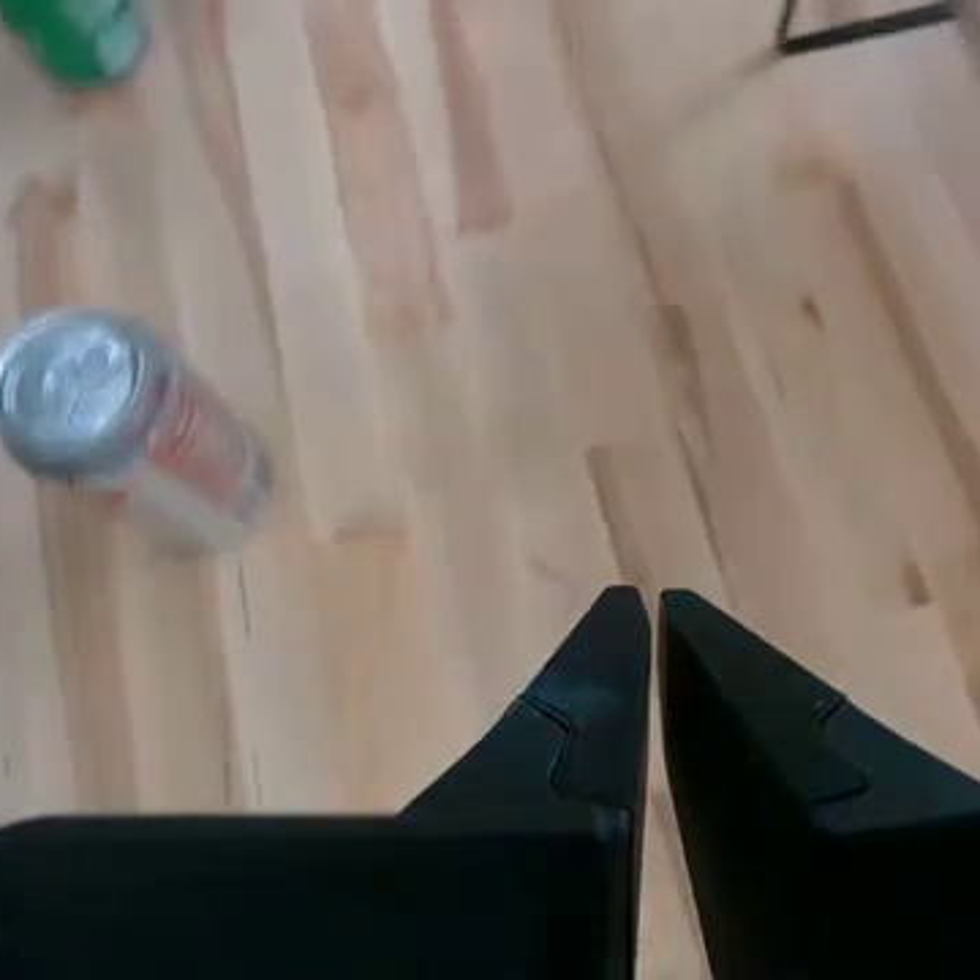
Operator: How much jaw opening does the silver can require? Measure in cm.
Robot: 6
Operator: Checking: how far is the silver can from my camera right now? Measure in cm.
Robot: 30
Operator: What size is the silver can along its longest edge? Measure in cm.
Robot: 12
